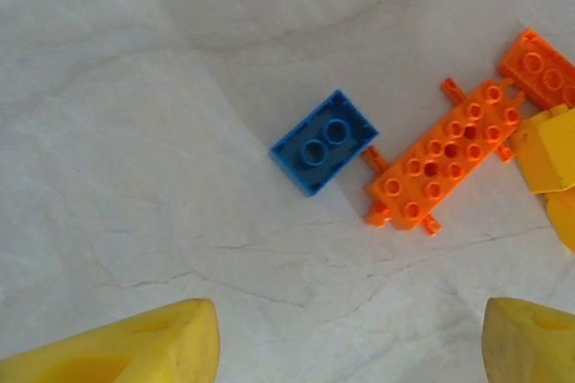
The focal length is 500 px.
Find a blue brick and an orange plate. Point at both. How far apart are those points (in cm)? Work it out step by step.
Blue brick: pixel (324, 142), depth ~ 25.4 cm
Orange plate: pixel (449, 158), depth ~ 27.4 cm
Gap in the image plane ~ 6.9 cm
Depth gap = 27.4 - 25.4 = 2.0 cm
Total distance = sqrt(gap in the image plane**2 + depth gap**2) = sqrt(6.9**2 + 2.0**2) = 7.2 cm
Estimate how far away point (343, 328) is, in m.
0.258
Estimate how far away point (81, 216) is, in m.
0.239
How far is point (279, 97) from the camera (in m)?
0.271
